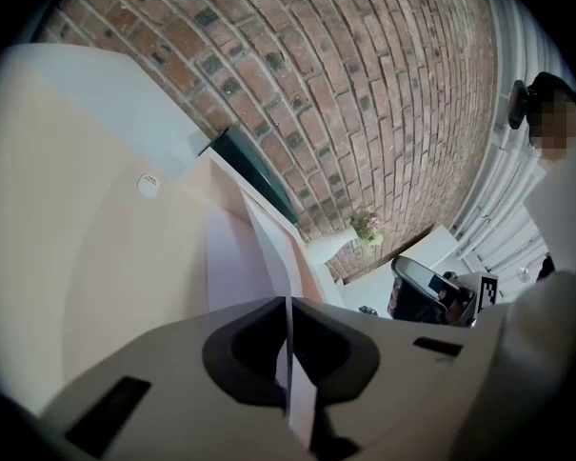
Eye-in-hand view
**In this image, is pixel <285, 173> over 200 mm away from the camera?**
yes

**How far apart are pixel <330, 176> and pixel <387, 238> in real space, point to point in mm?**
854 mm

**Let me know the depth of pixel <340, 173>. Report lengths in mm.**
474 mm

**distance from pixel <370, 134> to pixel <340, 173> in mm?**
169 mm

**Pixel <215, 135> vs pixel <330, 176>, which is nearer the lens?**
pixel <215, 135>

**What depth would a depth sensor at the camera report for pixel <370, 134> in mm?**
384 mm

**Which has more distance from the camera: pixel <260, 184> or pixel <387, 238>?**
pixel <387, 238>

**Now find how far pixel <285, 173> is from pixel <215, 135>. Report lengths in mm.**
222 mm

